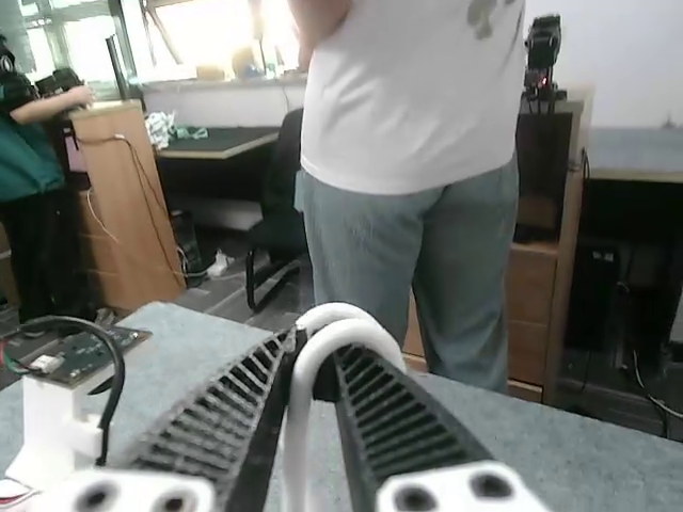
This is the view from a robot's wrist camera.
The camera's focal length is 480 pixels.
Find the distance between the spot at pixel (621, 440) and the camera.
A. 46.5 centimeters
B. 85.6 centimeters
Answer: A.
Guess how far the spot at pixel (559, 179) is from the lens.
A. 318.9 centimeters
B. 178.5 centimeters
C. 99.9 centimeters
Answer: C.
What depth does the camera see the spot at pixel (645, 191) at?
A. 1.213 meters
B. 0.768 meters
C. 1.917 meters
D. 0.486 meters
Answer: A.
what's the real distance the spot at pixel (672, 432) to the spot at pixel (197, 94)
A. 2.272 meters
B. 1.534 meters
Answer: A.
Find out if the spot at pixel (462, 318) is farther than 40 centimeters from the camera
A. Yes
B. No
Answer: A.
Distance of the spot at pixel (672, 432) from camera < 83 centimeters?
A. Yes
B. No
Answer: B.
